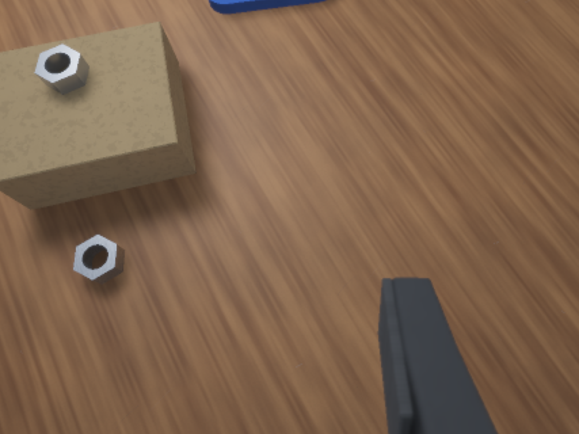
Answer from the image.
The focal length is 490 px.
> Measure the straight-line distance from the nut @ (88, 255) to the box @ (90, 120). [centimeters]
8.7cm
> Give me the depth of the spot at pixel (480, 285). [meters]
0.306m
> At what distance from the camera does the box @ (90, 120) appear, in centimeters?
31.7cm
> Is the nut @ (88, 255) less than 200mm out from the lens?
No
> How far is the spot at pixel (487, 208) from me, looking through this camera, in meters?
0.323m
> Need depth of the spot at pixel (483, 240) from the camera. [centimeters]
31.6cm
